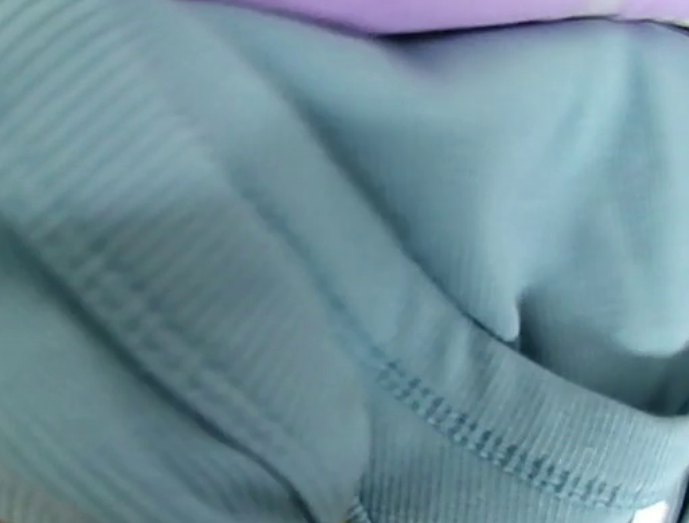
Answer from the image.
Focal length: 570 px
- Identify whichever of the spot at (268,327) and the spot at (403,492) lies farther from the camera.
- The spot at (403,492)
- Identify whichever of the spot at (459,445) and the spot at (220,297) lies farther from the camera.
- The spot at (459,445)
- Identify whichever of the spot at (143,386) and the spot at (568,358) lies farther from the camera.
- The spot at (568,358)
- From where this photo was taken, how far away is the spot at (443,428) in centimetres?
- Approx. 9.1 centimetres
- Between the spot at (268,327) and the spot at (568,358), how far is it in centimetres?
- Approx. 6.8 centimetres
